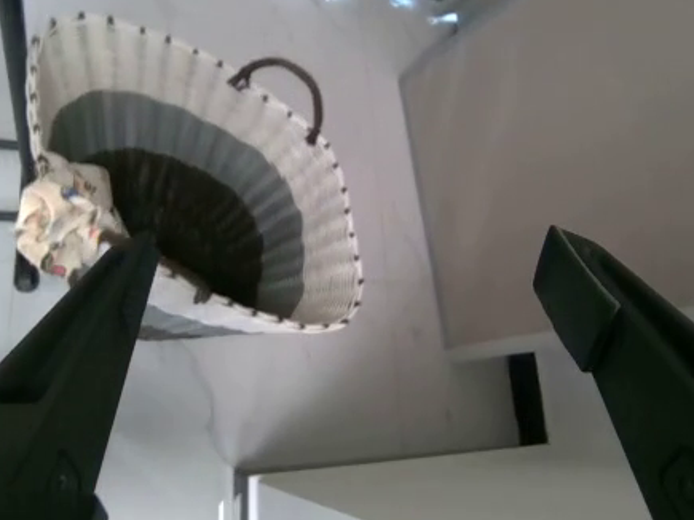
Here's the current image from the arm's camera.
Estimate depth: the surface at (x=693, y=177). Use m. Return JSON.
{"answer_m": 0.918}
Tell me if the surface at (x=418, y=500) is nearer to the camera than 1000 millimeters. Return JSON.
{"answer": true}
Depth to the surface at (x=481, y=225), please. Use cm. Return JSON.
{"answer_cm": 126.3}
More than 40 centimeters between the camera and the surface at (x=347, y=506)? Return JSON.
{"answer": true}
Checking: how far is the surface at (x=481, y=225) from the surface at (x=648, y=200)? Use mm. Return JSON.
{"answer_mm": 371}
